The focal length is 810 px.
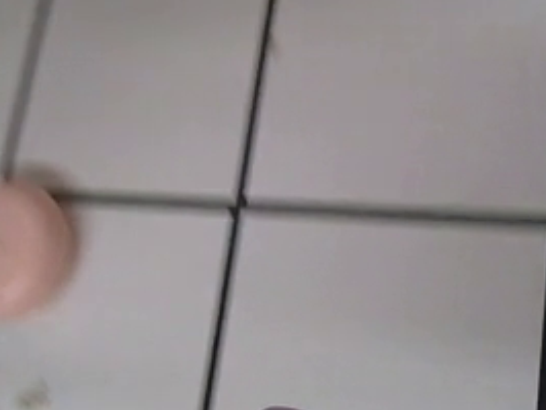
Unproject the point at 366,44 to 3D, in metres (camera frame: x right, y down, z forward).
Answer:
(0.031, -0.053, 0.263)

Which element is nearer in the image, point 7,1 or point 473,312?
point 473,312

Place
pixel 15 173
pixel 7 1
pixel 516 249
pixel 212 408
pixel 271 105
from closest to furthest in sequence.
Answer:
pixel 516 249
pixel 212 408
pixel 271 105
pixel 15 173
pixel 7 1

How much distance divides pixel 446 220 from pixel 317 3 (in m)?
0.090

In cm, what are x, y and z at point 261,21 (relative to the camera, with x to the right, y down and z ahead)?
(-0.4, -6.4, 28.1)

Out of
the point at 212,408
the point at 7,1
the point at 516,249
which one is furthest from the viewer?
the point at 7,1

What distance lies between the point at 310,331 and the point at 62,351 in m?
0.089

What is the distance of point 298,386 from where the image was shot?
242mm

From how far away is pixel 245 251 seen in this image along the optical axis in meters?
0.260

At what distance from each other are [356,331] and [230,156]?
0.073 meters

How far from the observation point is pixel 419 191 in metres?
0.243

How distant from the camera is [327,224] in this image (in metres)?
0.252

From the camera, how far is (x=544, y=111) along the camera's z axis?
23.4 centimetres

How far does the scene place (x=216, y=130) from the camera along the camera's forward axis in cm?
27.7

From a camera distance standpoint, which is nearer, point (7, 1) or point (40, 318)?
point (40, 318)

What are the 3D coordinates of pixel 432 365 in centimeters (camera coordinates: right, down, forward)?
(4.5, 4.5, 22.8)

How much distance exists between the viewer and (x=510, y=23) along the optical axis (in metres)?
0.246

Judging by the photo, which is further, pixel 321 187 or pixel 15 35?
pixel 15 35

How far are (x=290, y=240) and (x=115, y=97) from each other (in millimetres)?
91

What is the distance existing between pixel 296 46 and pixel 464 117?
0.211 ft

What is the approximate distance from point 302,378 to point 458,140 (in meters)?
0.085

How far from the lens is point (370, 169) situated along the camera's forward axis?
25.1cm

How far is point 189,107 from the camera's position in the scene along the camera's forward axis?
0.929ft
